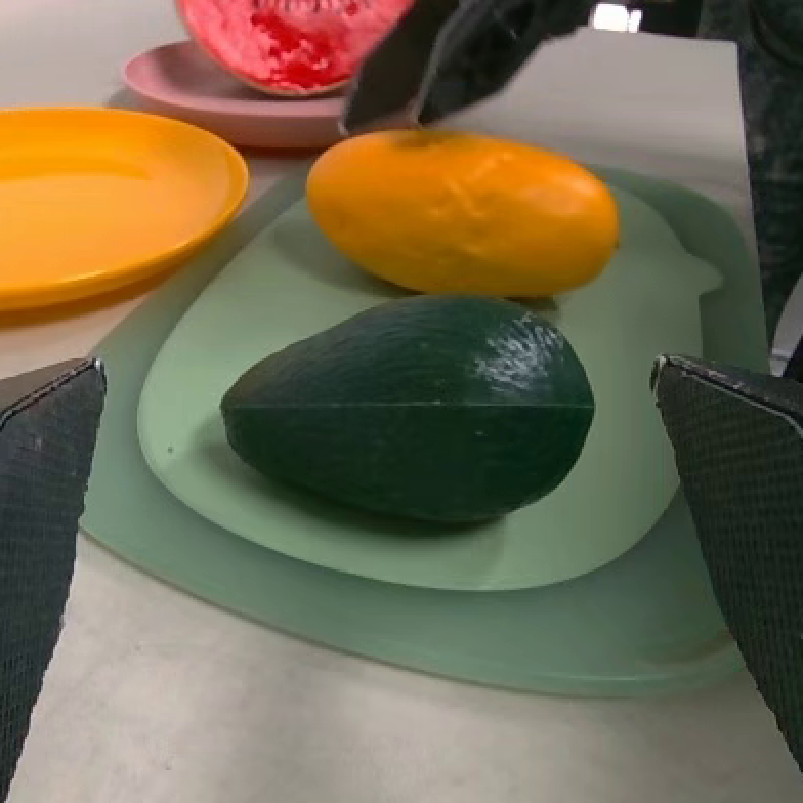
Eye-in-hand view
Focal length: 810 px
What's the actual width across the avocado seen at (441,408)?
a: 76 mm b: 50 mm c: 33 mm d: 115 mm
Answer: b: 50 mm
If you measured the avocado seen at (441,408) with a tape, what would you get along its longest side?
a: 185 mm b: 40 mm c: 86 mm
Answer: c: 86 mm
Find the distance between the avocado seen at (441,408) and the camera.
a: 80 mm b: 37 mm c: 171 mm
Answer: c: 171 mm
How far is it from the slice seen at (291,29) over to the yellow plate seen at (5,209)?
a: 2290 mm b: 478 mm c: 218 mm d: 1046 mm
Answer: c: 218 mm
